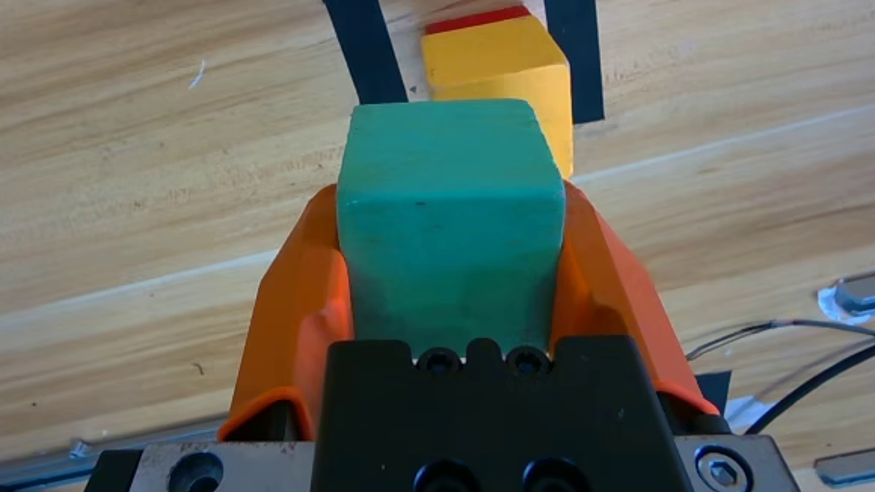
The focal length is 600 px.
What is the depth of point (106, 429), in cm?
36.3
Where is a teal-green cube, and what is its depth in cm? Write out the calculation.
Pixel: (448, 187)
Opposite edges: (340, 233), (563, 221)
Size in the image = sqrt((563 - 340)^2 + (233 - 221)^2) = 223 px
Actual size: about 4.0 cm
Depth = focal length * actual size / size in the image = 600 * 4.0 / 223 = 10.8 cm
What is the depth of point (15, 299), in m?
0.301
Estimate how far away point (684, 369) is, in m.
0.088
